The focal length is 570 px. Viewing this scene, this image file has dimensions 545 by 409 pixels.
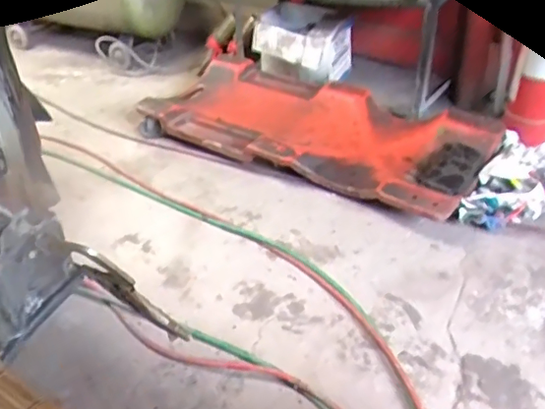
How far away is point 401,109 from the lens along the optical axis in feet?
5.524

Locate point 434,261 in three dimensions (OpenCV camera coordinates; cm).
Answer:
(36.3, 12.7, 126.9)

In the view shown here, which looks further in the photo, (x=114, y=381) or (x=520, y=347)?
(x=520, y=347)

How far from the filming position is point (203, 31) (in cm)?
224.0

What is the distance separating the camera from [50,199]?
1.840 feet

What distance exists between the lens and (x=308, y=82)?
1.784m

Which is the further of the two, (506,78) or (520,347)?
(506,78)

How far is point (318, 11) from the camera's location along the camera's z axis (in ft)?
5.901

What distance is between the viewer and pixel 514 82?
1569 millimetres

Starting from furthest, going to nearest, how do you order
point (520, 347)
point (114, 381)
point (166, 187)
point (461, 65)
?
point (461, 65), point (166, 187), point (520, 347), point (114, 381)

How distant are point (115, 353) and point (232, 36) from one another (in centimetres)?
137.1

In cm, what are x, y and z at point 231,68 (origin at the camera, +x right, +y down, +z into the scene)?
(-13.8, -46.1, 191.5)

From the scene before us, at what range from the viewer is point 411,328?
1.112 metres

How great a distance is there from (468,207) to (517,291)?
23.3cm

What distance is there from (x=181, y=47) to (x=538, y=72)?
1.360m

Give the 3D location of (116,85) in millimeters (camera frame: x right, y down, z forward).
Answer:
(-570, -437, 2070)

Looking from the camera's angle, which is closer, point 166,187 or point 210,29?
point 166,187

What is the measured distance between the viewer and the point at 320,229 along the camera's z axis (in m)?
1.348

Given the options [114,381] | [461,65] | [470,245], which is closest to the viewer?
[114,381]

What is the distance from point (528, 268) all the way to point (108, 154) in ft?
3.827

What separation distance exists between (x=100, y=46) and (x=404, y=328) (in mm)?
1644

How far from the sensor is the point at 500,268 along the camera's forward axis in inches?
48.81

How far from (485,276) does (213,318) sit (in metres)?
0.596
